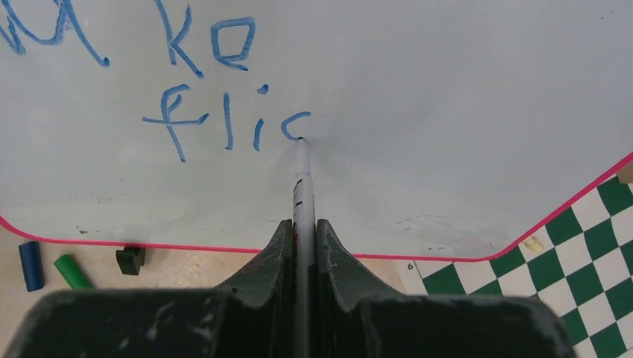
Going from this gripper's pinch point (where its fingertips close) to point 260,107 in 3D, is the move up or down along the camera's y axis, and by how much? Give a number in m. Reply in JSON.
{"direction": "up", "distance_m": 0.059}

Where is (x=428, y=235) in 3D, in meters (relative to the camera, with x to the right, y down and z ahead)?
(0.095, 0.046, 0.274)

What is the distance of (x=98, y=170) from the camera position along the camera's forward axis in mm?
202

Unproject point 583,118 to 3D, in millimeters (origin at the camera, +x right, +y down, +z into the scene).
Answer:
(150, -35, 179)

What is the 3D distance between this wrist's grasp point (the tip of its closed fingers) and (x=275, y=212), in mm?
96

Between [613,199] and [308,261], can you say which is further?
[613,199]

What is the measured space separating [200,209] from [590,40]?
244 millimetres

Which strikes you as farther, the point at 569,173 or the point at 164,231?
the point at 164,231

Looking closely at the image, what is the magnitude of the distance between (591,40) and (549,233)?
265 millimetres

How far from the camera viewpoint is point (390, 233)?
270 mm

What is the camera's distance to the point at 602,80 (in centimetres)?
15.9

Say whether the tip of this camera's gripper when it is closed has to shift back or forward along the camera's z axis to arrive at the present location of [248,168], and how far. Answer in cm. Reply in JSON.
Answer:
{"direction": "forward", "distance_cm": 5.6}

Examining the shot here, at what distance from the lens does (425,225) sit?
10.30 inches

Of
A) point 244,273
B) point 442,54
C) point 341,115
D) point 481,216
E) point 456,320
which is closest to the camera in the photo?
point 456,320

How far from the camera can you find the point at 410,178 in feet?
0.707

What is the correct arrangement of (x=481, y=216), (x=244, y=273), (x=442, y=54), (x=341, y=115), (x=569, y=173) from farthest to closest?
(x=481, y=216)
(x=569, y=173)
(x=341, y=115)
(x=442, y=54)
(x=244, y=273)

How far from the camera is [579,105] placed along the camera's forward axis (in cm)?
17.1

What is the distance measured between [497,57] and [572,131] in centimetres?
8.1

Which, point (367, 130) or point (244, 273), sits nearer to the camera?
point (244, 273)

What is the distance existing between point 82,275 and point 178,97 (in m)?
0.216

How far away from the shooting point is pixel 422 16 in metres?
0.133

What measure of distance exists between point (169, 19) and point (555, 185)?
0.258 m

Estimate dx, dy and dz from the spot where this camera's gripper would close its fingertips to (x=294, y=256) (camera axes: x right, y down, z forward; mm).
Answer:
(-3, 2, -51)

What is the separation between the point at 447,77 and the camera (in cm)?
15.6

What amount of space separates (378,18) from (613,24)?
0.102 m

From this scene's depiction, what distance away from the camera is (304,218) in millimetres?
132

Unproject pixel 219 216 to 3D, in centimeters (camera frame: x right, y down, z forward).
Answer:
(-7.3, 2.7, 24.3)
